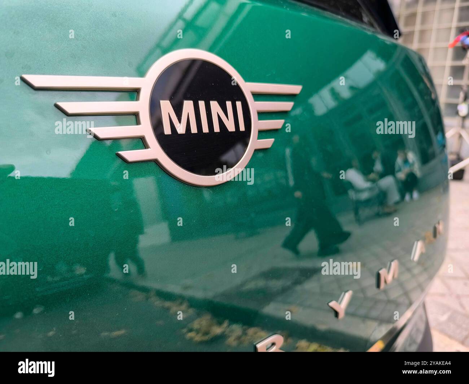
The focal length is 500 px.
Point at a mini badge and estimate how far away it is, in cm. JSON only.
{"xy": [183, 114], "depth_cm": 24.7}
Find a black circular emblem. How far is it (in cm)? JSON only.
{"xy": [200, 116], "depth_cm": 25.1}
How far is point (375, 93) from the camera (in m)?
0.322
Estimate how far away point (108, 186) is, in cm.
23.3
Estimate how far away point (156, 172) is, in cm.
24.1
